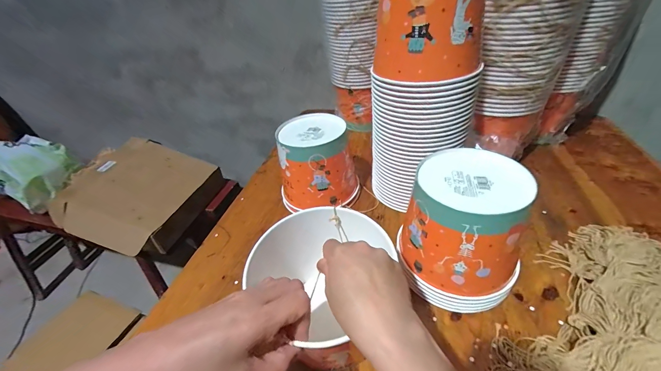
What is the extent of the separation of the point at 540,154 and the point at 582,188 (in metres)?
0.123

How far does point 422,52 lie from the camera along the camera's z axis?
365 millimetres

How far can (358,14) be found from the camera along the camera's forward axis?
595 millimetres

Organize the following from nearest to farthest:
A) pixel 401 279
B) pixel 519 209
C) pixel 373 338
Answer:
1. pixel 373 338
2. pixel 401 279
3. pixel 519 209

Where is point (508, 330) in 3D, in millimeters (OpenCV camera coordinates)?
(225, 184, 358)

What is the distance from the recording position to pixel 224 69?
1.285m

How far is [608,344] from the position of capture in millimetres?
298

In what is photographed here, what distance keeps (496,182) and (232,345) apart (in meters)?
0.327

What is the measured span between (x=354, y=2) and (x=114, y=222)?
1099 mm

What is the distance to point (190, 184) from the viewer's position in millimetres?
1173

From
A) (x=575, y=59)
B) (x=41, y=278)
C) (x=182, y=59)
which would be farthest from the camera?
(x=41, y=278)

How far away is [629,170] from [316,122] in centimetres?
63.4

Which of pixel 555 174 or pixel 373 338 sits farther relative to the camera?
pixel 555 174

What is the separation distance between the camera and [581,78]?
1.816 ft

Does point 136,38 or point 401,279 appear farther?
point 136,38

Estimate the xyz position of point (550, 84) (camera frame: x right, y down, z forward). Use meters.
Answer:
(0.379, -0.174, 0.486)

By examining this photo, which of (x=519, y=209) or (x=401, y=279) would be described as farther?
(x=519, y=209)

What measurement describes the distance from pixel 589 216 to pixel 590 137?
1.000ft

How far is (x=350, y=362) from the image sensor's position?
0.347 m

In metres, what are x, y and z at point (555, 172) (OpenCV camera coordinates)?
(0.462, -0.028, 0.579)

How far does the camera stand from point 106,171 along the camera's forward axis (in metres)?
0.894

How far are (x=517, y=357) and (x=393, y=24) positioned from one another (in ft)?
1.420

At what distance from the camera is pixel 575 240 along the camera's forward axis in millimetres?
444
